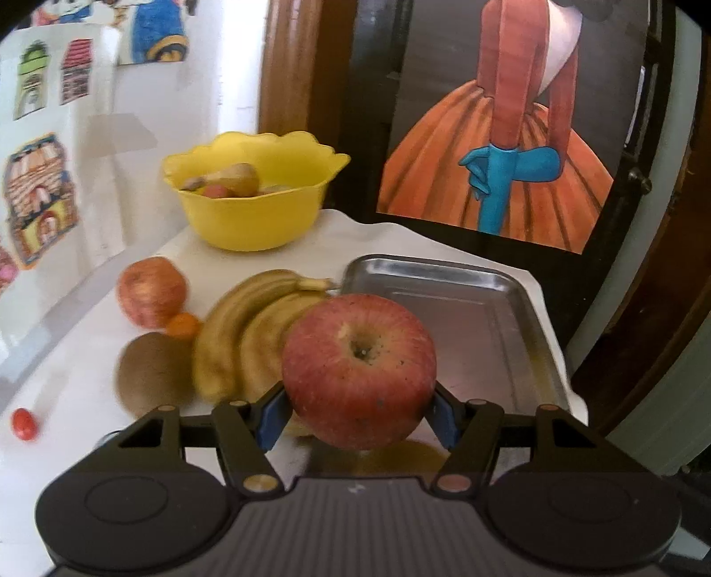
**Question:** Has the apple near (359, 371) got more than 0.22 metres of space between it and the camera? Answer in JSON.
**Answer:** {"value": false}

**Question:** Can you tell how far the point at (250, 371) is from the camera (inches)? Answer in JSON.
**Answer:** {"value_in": 7.9}

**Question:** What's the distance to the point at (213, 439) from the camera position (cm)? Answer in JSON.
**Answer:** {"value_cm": 8.5}

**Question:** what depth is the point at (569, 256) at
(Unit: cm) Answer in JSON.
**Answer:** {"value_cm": 77.0}

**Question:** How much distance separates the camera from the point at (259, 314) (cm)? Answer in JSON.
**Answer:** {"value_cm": 25.0}

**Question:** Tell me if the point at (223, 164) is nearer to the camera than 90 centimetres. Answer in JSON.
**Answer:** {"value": true}

